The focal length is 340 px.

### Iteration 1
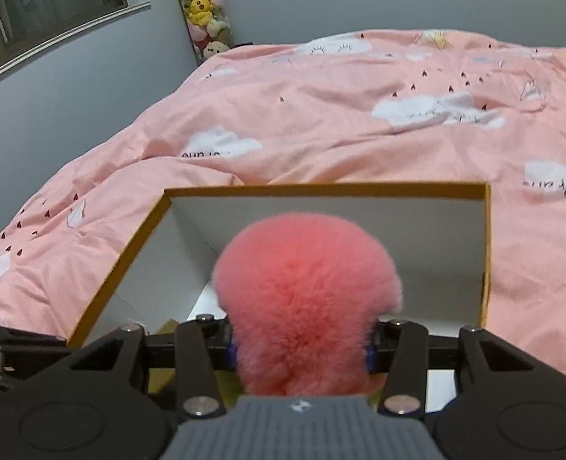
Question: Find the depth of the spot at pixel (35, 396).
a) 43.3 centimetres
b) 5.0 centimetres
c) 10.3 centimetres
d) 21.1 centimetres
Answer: b)

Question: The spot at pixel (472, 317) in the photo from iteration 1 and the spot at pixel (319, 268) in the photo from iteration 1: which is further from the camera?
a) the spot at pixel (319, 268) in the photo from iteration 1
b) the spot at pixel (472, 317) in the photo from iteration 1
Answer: b)

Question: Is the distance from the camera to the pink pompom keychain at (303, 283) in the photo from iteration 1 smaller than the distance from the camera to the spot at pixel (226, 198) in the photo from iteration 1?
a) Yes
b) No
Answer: a)


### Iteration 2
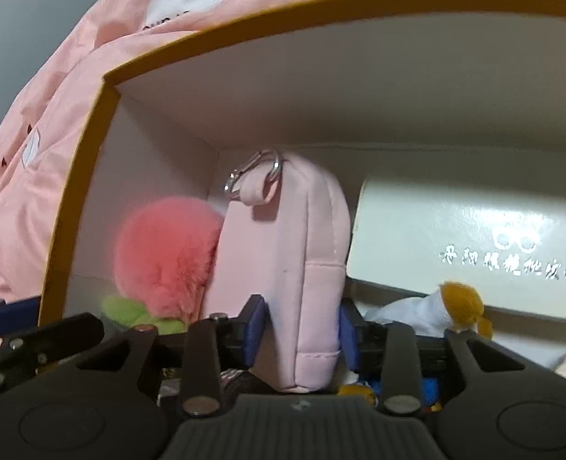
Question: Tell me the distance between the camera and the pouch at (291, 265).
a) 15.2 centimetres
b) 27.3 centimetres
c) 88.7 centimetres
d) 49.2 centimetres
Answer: a)

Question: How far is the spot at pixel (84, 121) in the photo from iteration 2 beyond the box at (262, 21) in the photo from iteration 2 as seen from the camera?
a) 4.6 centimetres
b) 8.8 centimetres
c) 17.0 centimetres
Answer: c)

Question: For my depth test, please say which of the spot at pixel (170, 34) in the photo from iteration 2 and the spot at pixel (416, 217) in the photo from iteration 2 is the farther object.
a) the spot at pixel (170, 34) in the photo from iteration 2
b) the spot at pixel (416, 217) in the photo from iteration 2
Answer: a)

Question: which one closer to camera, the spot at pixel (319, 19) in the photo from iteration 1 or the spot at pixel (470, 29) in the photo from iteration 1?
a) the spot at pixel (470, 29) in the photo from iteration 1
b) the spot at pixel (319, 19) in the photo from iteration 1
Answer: a)

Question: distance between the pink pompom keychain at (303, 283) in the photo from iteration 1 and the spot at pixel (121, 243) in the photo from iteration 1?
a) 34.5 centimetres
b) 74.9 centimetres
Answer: a)

